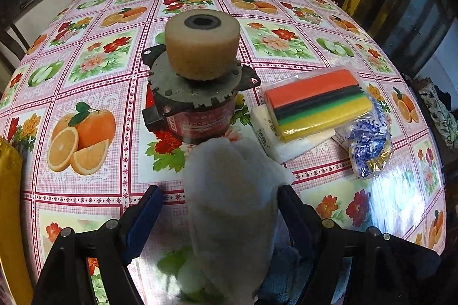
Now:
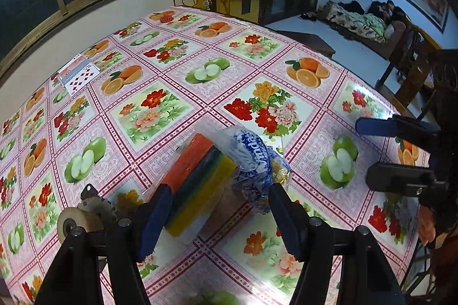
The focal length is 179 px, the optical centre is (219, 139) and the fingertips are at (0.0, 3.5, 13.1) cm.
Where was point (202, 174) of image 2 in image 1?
[334, 99]
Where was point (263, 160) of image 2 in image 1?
[385, 124]
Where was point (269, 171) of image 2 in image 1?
[385, 137]
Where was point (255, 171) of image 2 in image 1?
[378, 128]
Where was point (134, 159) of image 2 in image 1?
[251, 61]
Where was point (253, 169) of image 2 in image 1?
[377, 125]
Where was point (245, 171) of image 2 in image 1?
[370, 123]
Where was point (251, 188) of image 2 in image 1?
[366, 143]
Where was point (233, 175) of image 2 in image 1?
[358, 121]
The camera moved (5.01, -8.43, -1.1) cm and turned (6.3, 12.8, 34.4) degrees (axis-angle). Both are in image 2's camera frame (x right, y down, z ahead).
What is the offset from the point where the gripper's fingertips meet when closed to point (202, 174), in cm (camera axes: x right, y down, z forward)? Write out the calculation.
Same point in image 1: (334, 99)
Lens distortion: too large to triangulate
Depth ≈ 13.8 cm
Right of the camera = (x − centre x) × depth ÷ focal length = (202 − 219) × 13.8 ÷ 179 = -1.3 cm
Down from the camera = (y − centre y) × depth ÷ focal length = (174 − 139) × 13.8 ÷ 179 = 2.7 cm
Offset = (right, down, depth) − fingertips = (-1.3, 2.7, 13.8) − (0.0, 3.5, 13.1) = (-1.3, -0.8, 0.7) cm
Is that point where the fingertips would close? maybe
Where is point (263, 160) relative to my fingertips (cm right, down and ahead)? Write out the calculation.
Same point in image 1: (385, 124)
Lens distortion: too large to triangulate
Depth ≈ 13.9 cm
Right of the camera = (x − centre x) × depth ÷ focal length = (263 − 219) × 13.9 ÷ 179 = 3.4 cm
Down from the camera = (y − centre y) × depth ÷ focal length = (160 − 139) × 13.9 ÷ 179 = 1.6 cm
Offset = (right, down, depth) − fingertips = (3.4, 1.6, 13.9) − (0.0, 3.5, 13.1) = (3.4, -1.9, 0.8) cm
Is that point where the fingertips would close? maybe
